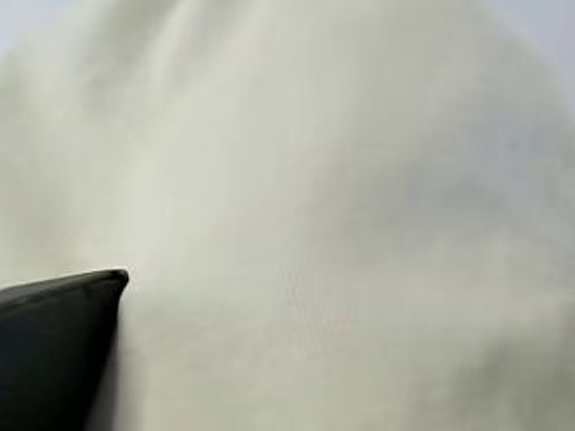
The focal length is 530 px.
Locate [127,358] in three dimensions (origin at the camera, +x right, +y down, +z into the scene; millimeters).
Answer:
(-25, 23, 90)

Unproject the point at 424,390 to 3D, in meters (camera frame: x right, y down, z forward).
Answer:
(0.020, 0.026, 0.074)

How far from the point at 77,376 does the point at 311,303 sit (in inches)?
1.46

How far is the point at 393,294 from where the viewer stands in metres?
0.085

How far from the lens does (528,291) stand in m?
0.087

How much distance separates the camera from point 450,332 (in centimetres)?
8.0

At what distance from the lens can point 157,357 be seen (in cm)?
8.8

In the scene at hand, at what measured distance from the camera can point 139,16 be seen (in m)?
0.167

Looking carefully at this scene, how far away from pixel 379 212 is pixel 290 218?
0.053 feet

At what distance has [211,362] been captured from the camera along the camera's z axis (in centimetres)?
8.5

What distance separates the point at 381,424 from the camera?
0.235 ft

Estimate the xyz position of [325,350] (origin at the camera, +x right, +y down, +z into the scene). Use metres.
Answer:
(0.006, 0.021, 0.081)

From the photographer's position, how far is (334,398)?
7.5 centimetres

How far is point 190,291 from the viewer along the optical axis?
95 mm

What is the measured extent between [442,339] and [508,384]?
0.012m
